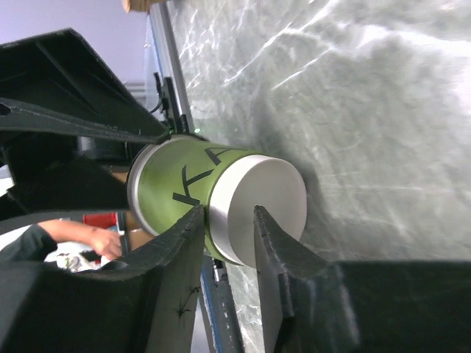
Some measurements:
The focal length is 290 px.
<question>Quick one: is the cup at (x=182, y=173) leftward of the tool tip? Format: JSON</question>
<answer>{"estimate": true}</answer>
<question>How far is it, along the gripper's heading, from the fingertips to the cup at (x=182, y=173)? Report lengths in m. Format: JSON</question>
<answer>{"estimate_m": 0.027}</answer>
